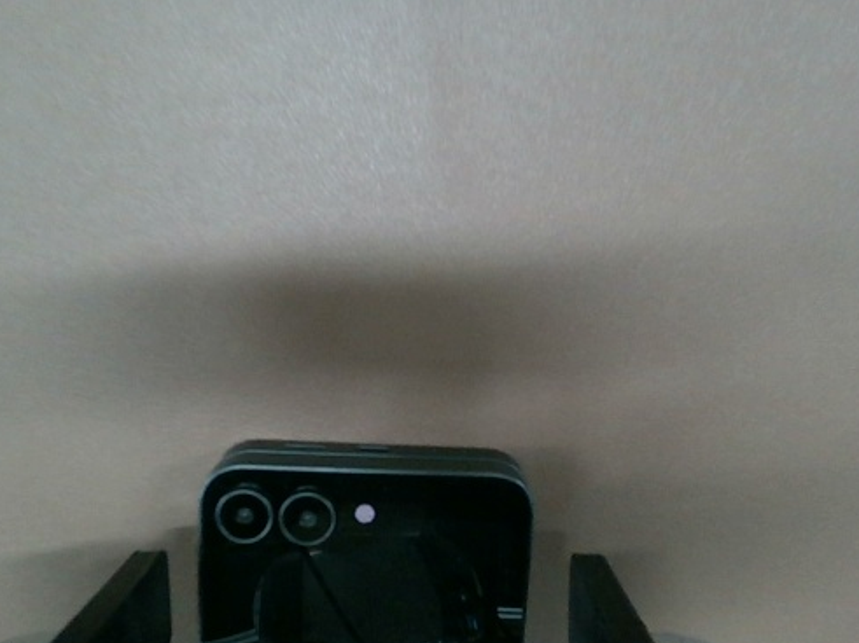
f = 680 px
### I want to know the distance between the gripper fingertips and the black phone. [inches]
1.0 inches

